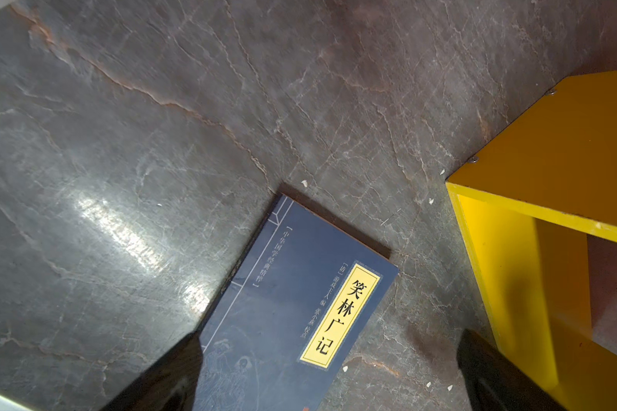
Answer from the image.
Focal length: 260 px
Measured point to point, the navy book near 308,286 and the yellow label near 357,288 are 4.7 cm apart.
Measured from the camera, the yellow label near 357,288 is 23.2 cm away.
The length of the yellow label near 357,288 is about 9.2 cm.
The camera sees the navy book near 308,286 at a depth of 21.3 cm.
